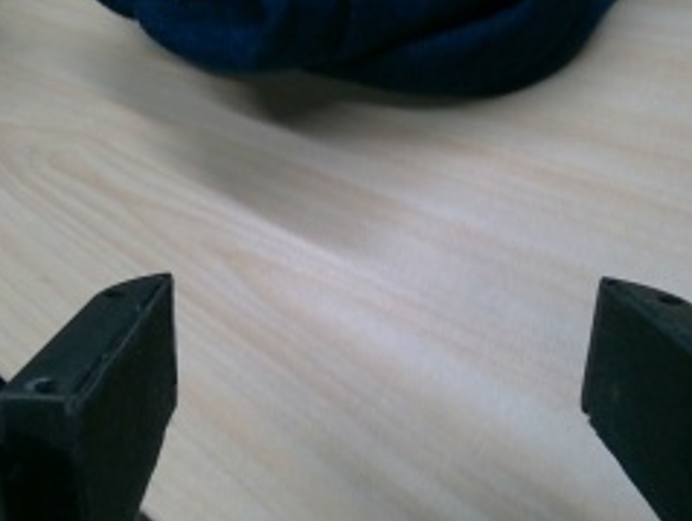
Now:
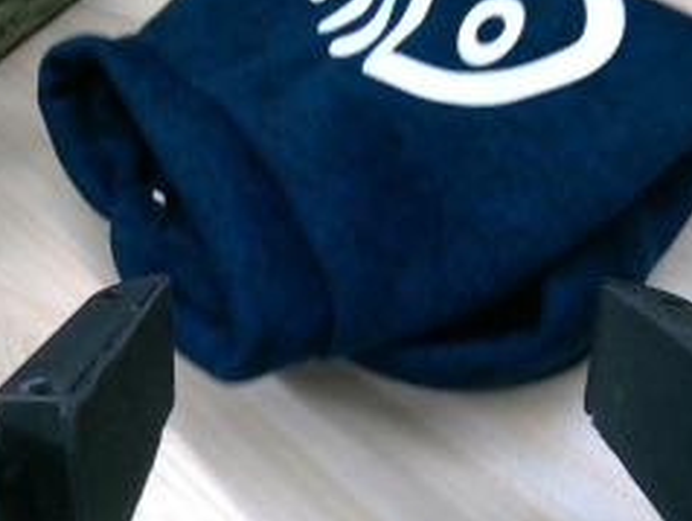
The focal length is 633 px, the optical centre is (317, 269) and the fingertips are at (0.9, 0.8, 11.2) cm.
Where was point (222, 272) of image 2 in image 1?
out of view
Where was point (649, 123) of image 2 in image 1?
out of view
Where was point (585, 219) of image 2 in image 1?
out of view
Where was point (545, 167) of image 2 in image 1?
out of view
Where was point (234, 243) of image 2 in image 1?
out of view
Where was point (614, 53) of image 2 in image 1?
out of view
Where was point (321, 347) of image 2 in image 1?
[340, 28]
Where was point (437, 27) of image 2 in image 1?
out of view
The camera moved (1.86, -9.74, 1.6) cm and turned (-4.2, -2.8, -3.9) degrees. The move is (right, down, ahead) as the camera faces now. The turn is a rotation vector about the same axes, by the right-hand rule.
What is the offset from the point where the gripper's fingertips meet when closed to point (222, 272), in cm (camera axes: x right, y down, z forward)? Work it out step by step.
Match in image 1: out of view, so can't triangulate
Depth by eye ≈ 15.4 cm
Right of the camera = (x − centre x) × depth ÷ focal length = (222 − 317) × 15.4 ÷ 633 = -2.3 cm
Down from the camera = (y − centre y) × depth ÷ focal length = (272 − 269) × 15.4 ÷ 633 = 0.1 cm
From the fingertips = (right, down, depth) − fingertips = (-2.3, 0.1, 15.4) − (0.9, 0.8, 11.2) = (-3.2, -0.7, 4.2) cm
If I closed now, would that point be between the fingertips? no
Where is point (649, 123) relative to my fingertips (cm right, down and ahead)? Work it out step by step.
Match in image 1: out of view, so can't triangulate
Depth by eye ≈ 15.1 cm
Right of the camera = (x − centre x) × depth ÷ focal length = (649 − 317) × 15.1 ÷ 633 = 7.9 cm
Down from the camera = (y − centre y) × depth ÷ focal length = (123 − 269) × 15.1 ÷ 633 = -3.5 cm
From the fingertips = (right, down, depth) − fingertips = (7.9, -3.5, 15.1) − (0.9, 0.8, 11.2) = (7.0, -4.3, 3.9) cm
If I closed now, would that point be between the fingertips? no
